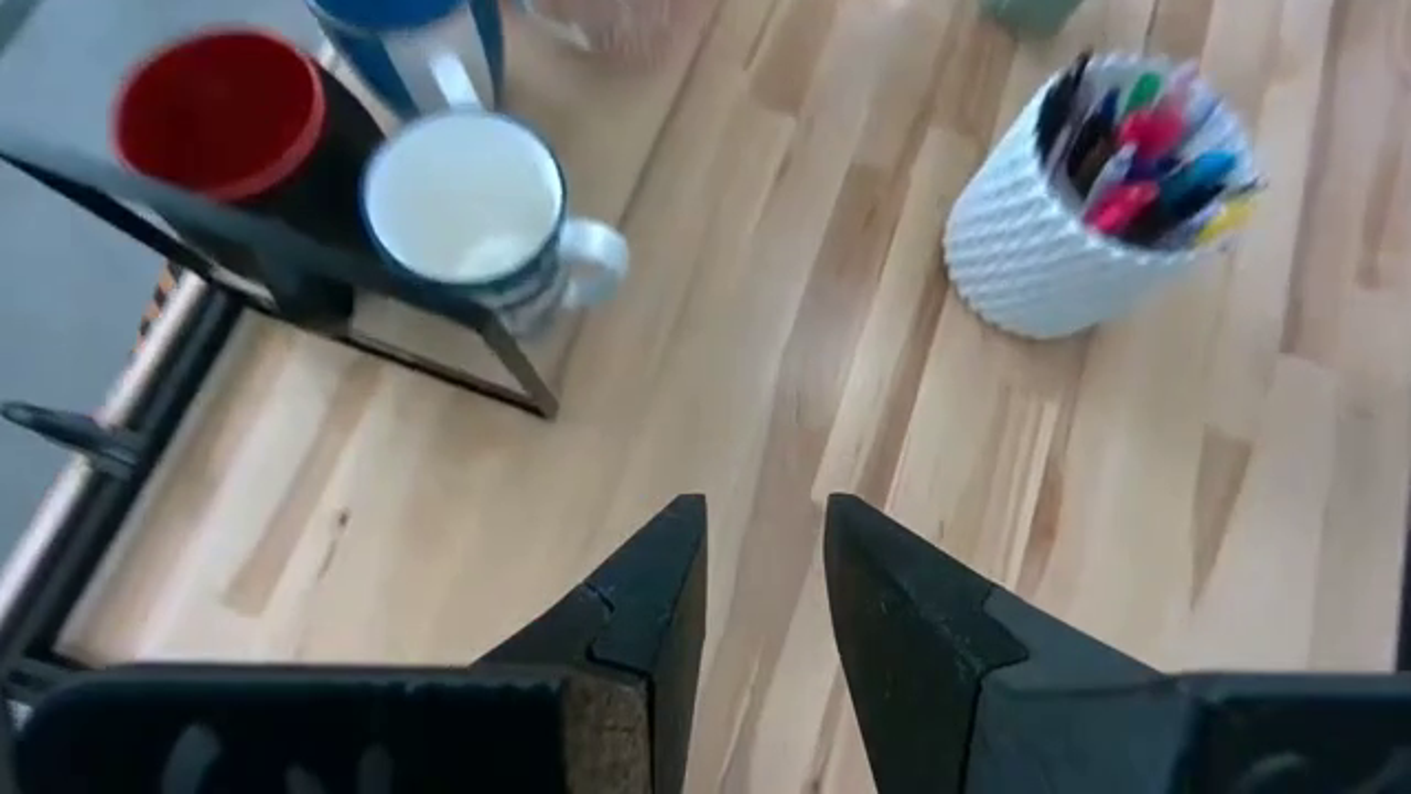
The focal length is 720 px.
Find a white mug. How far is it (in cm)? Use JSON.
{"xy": [472, 228], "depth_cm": 29.7}
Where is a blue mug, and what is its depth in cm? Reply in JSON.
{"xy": [400, 45], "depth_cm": 32.5}
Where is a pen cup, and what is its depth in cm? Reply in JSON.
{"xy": [1046, 276], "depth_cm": 38.7}
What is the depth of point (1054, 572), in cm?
42.5
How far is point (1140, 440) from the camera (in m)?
0.450
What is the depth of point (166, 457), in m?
0.409
